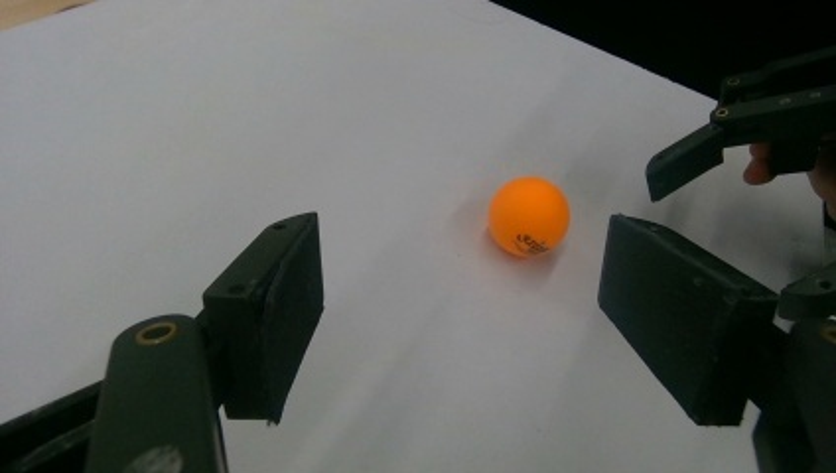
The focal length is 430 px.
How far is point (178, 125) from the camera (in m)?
0.240
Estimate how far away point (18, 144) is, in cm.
21.3
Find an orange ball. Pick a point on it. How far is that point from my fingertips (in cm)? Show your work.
Where the fingertips would meet: at (456, 244), depth ≈ 11.2 cm
Orange ball: at (529, 213), depth ≈ 19.9 cm
Forward = object depth - fingertip depth = 19.9 - 11.2 = 8.7 cm
Right of the fingertips ≈ 4.2 cm
Down from the fingertips ≈ -1.3 cm
Total distance = sqrt(forward^2 + right^2 + down^2) = sqrt(8.7^2 + 4.2^2 + (-1.3)^2) = 9.7 cm
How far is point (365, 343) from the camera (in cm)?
18.4
